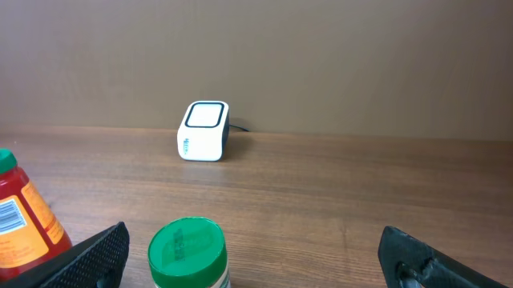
Can you tell how far the barcode at pixel column 13, row 212 is from the camera?
Around 234 mm.

Do we move right or left to line up with the barcode at pixel column 13, row 212?
Left, as far as I can tell.

